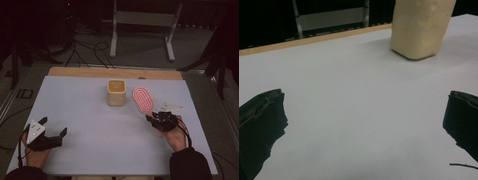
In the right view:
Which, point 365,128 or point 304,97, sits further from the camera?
point 304,97

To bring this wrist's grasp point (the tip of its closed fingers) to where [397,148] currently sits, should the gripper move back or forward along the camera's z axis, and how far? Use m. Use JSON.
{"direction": "forward", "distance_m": 0.061}

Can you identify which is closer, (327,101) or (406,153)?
(406,153)

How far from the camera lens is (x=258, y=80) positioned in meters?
0.272

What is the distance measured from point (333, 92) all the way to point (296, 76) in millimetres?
85

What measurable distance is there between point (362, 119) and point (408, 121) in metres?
0.057

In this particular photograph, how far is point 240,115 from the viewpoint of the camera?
5.9cm

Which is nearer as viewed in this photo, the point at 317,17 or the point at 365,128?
the point at 365,128

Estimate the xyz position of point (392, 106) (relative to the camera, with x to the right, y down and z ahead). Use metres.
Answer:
(0.046, 0.023, 0.225)

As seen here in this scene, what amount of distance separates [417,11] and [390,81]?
124mm

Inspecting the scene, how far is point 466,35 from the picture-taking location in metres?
0.444

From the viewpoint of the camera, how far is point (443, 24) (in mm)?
299

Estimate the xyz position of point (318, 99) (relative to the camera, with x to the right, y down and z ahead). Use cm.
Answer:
(-5.9, 1.4, 23.5)

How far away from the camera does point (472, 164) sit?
0.164 m

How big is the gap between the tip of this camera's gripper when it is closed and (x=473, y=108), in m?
0.062

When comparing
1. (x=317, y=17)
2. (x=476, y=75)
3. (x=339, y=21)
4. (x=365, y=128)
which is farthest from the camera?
(x=339, y=21)

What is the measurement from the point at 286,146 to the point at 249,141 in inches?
4.97

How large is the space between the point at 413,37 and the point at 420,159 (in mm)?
216

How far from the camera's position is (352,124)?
0.199 meters

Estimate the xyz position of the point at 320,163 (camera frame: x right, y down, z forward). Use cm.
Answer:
(-3.8, 7.3, 15.9)

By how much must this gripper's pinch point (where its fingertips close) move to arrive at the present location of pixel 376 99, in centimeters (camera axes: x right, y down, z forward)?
(2.2, 0.6, 12.4)

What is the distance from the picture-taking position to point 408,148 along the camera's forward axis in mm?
175

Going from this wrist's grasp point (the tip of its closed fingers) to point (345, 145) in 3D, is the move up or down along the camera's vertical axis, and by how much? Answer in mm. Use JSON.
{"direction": "down", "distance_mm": 53}

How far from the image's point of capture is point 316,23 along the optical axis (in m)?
1.664

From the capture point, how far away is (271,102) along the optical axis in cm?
7.4

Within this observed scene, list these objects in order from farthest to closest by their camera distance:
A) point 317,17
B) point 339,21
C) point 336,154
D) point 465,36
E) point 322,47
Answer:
point 339,21 → point 317,17 → point 465,36 → point 322,47 → point 336,154

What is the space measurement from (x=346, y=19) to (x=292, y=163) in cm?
183.1
